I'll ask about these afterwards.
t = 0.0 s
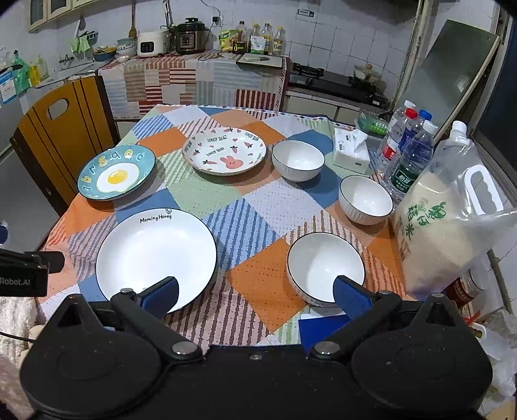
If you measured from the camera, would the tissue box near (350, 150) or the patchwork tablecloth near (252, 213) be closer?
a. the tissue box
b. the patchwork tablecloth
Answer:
b. the patchwork tablecloth
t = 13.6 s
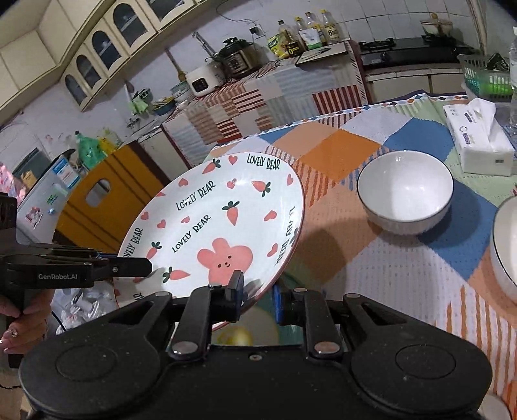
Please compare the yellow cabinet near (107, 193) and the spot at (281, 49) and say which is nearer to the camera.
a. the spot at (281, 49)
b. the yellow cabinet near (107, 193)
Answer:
b. the yellow cabinet near (107, 193)
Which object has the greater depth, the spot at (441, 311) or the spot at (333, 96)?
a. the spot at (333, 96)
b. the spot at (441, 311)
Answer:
a. the spot at (333, 96)
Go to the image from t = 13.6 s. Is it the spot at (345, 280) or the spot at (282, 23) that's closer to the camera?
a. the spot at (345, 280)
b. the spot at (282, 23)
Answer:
a. the spot at (345, 280)
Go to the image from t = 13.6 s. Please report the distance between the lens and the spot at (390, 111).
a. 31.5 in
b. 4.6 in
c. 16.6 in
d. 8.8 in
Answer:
c. 16.6 in
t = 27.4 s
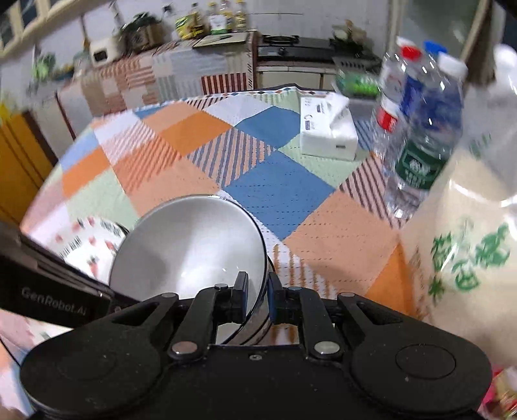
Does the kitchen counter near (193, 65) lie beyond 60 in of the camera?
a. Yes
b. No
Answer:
b. No
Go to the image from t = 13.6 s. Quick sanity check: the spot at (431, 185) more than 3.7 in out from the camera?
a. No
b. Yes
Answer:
b. Yes
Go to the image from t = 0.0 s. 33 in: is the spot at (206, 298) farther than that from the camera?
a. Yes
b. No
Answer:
b. No
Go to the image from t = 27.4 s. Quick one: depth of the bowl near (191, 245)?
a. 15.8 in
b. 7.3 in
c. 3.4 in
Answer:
b. 7.3 in
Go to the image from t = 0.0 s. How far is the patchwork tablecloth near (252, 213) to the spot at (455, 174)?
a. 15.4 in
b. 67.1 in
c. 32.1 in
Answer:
a. 15.4 in
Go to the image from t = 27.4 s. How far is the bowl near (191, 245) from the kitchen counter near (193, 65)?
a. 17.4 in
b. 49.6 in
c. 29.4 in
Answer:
b. 49.6 in
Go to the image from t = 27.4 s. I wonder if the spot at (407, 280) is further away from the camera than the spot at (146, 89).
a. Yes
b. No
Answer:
b. No
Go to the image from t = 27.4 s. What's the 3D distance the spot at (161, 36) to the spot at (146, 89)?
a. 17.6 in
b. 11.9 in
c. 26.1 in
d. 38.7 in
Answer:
a. 17.6 in
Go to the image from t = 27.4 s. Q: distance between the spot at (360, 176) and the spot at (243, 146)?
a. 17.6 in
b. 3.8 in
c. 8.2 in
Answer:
c. 8.2 in
